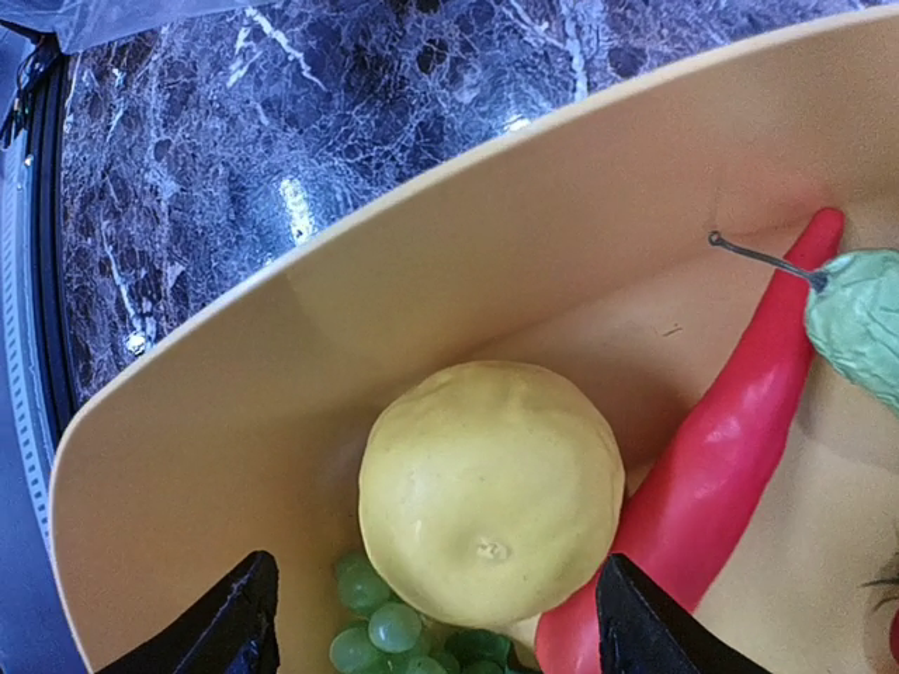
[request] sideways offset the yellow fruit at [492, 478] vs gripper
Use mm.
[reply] right: 12 mm
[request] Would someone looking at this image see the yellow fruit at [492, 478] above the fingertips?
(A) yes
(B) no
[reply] A
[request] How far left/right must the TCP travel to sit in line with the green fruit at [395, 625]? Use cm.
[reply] left: 1.4 cm
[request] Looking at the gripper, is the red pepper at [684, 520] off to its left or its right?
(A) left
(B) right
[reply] B
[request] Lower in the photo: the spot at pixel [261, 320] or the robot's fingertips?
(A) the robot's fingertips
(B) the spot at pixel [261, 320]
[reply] A
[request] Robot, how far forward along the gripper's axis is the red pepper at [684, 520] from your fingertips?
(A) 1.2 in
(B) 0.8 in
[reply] B
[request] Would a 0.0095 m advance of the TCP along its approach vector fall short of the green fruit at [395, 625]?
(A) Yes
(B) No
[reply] A
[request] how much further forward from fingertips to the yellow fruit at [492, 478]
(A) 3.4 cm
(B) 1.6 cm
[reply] B
